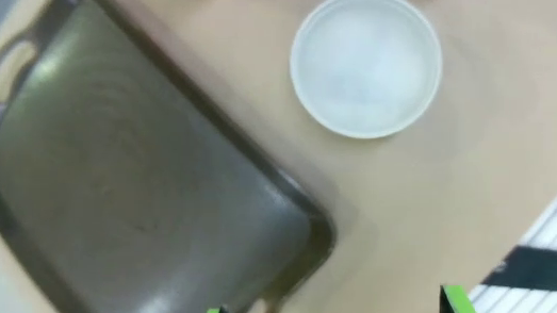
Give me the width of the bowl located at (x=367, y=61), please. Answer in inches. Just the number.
5.0
